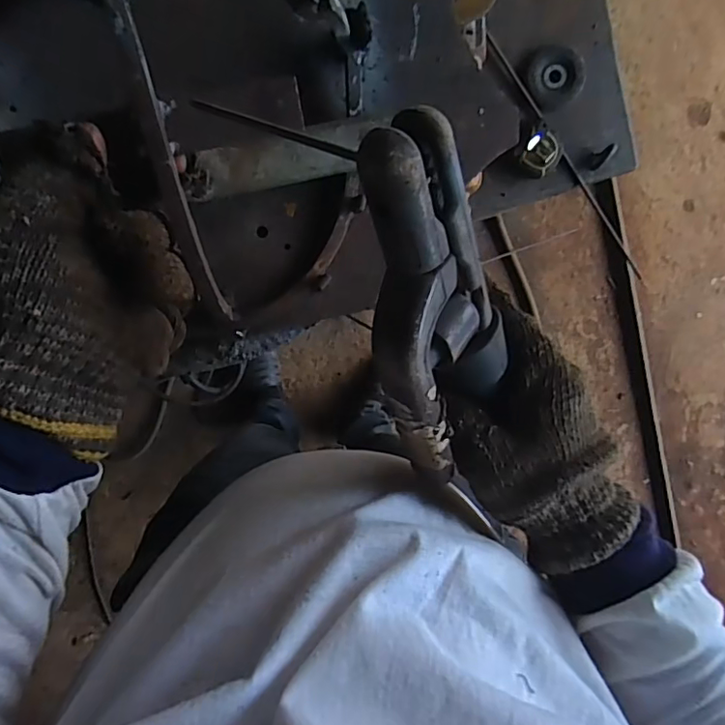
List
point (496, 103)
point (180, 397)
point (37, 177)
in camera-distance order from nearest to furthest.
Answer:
point (37, 177) → point (496, 103) → point (180, 397)

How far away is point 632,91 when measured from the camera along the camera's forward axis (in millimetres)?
1271

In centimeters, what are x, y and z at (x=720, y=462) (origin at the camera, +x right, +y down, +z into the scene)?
(93.6, 26.1, 142.3)

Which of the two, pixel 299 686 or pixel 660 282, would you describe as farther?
pixel 660 282

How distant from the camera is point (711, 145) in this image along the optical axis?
52.50 inches

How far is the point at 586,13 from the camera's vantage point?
27.43 inches

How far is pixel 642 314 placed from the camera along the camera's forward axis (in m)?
1.295

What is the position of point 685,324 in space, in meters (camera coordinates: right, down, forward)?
(0.801, -0.095, 1.349)

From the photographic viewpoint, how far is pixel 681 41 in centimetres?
129.5

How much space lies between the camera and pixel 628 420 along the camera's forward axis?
1342 mm

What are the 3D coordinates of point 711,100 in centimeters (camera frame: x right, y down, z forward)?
(85.6, -64.3, 133.4)

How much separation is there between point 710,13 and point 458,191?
1568 millimetres

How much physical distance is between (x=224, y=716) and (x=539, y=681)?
14.2cm

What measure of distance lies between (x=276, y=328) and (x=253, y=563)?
185 mm

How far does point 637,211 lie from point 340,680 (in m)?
1.366

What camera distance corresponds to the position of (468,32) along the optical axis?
2.053 feet

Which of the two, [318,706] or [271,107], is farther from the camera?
[271,107]

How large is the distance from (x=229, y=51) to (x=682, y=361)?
4.440ft

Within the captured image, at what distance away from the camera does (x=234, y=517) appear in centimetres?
28.8

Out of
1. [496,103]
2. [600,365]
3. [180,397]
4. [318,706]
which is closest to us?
[318,706]

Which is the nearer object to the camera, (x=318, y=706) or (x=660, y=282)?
(x=318, y=706)

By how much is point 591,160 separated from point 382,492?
608 mm

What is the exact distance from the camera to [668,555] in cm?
30.1
